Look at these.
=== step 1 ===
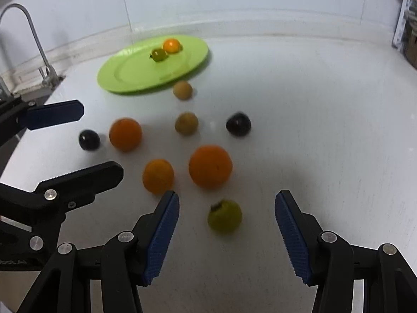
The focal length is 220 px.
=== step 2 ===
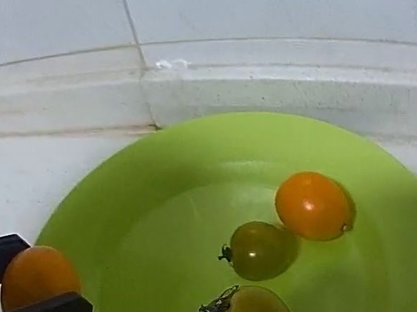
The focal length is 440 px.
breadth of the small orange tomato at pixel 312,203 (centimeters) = 3.6
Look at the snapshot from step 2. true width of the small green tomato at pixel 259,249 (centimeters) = 3.0
